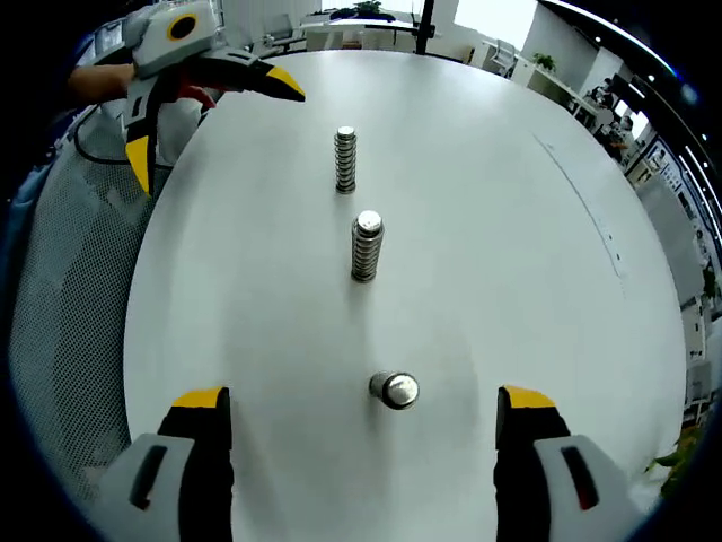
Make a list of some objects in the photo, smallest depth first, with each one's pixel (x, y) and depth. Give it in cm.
- silver metal cylinder: [397, 391], 8.0 cm
- silver metal cylinder: [368, 229], 10.9 cm
- silver metal cylinder: [345, 137], 13.9 cm
- white office desk: [363, 264], 14.0 cm

